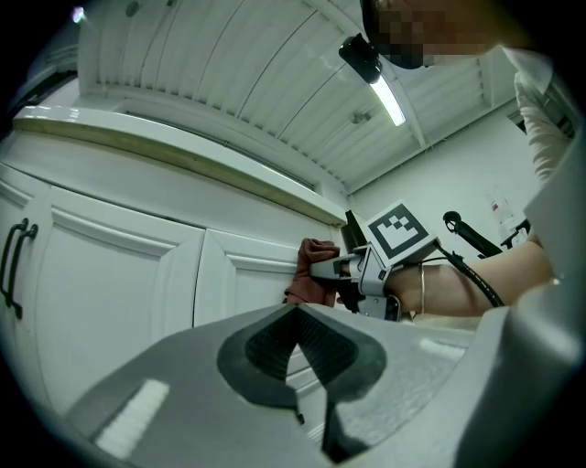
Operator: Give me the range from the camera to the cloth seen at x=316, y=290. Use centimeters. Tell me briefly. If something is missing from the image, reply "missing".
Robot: Around 22.1 centimeters.
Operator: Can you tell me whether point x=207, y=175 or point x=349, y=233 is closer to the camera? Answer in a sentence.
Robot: It's point x=207, y=175.
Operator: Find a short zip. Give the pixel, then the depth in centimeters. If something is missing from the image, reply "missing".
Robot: missing
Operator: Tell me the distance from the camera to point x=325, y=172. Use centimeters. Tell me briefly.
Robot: Looks like 278.8 centimeters.
